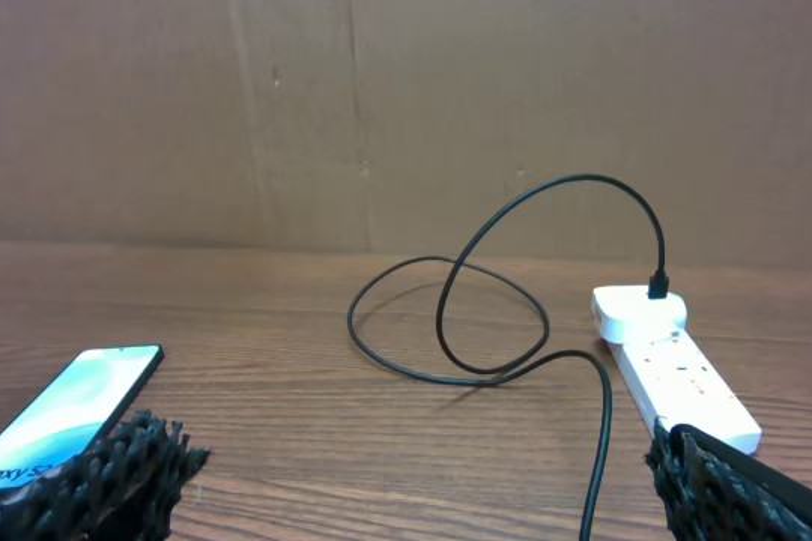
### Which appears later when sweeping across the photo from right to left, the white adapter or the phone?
the phone

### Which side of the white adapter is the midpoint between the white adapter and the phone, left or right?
left

